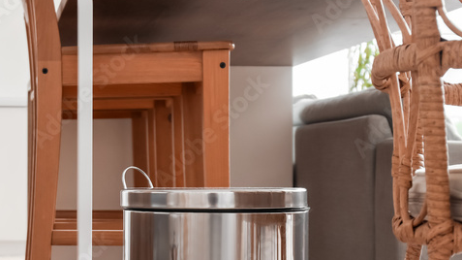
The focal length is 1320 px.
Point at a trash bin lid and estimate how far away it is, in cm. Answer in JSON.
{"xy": [215, 200], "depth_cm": 177.3}
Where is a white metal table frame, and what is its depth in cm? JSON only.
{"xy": [83, 203], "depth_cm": 217.2}
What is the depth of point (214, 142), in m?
2.209
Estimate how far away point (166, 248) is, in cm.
180.5
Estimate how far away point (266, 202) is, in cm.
177.6
